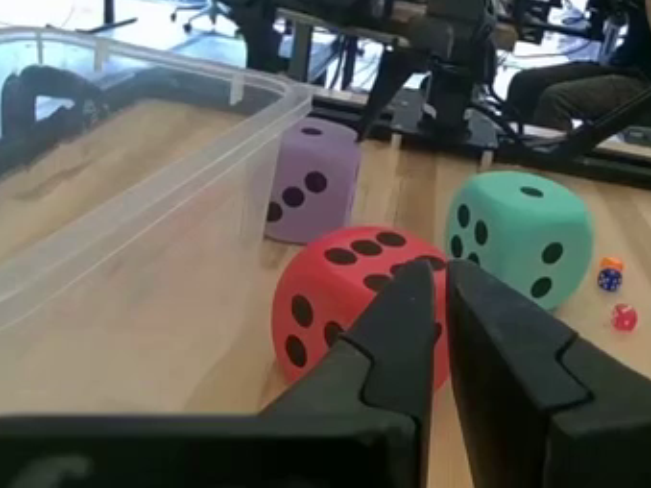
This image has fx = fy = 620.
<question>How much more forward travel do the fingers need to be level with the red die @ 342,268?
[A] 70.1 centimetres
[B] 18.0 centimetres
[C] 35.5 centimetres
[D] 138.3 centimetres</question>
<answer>B</answer>
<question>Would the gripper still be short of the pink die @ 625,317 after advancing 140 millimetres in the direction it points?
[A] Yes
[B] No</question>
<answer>A</answer>
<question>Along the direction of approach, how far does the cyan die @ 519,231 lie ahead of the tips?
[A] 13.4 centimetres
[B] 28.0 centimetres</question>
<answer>B</answer>
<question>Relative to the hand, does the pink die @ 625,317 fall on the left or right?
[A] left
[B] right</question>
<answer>B</answer>
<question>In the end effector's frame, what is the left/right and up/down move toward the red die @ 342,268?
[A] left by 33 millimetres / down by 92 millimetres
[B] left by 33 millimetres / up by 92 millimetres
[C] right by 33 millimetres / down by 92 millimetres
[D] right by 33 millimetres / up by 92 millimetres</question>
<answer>A</answer>
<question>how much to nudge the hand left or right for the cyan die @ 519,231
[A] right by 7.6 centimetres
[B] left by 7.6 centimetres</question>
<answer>A</answer>
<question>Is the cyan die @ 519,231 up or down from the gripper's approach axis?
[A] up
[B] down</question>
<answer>B</answer>
